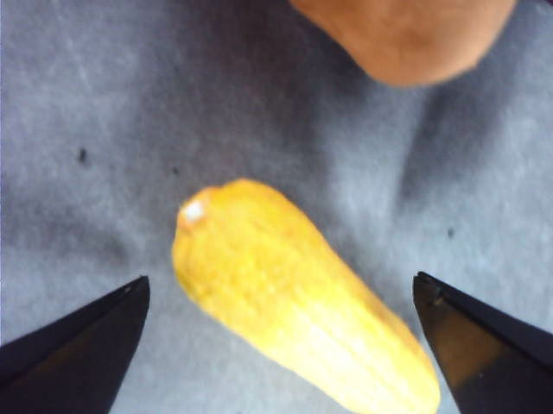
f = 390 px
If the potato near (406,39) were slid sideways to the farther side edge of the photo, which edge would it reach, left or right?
left
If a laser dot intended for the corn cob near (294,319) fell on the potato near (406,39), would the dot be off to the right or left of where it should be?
right
